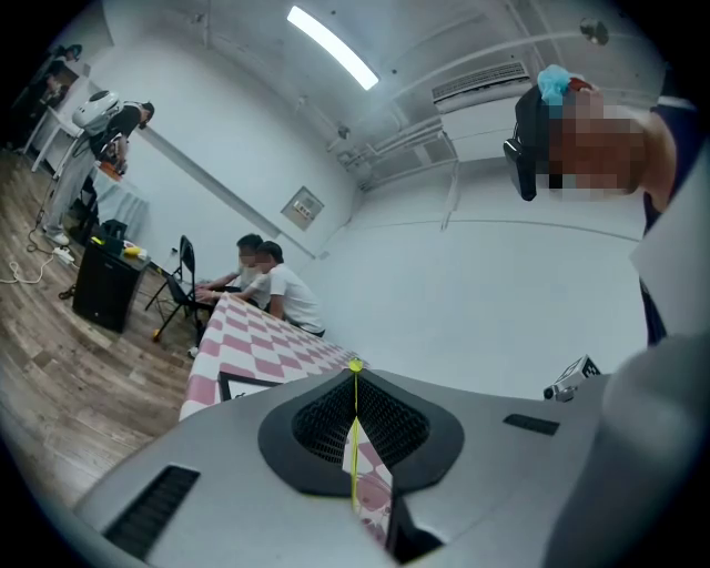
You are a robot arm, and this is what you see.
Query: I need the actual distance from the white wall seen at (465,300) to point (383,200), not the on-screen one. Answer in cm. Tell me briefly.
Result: Looks like 190 centimeters.
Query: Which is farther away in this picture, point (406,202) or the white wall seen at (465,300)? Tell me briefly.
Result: Point (406,202) lies farther out.
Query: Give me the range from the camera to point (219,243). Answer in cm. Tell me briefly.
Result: Maybe 187 centimeters.
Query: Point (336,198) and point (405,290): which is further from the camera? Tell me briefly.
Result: Point (336,198) is deeper.
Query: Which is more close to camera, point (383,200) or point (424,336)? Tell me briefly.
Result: I'd say point (424,336).
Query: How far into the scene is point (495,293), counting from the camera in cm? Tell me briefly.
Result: About 82 centimeters.
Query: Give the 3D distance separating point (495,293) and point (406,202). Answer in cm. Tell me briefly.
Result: Around 149 centimeters, point to point.
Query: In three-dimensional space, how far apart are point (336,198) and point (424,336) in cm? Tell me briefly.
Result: I get 248 centimeters.
